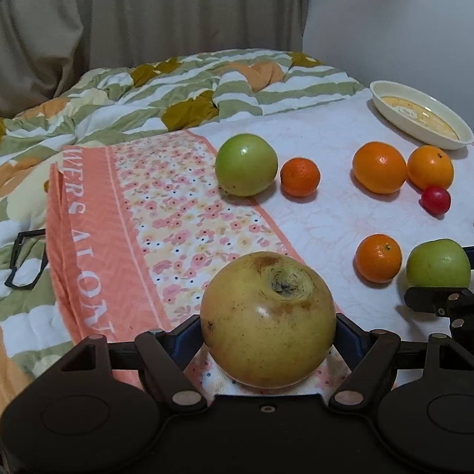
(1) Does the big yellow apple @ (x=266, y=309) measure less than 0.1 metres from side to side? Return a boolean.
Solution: true
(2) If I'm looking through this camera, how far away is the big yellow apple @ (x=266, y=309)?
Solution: 0.111 metres
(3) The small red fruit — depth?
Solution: 0.243 metres
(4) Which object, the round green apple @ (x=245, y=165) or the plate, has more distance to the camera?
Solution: the plate
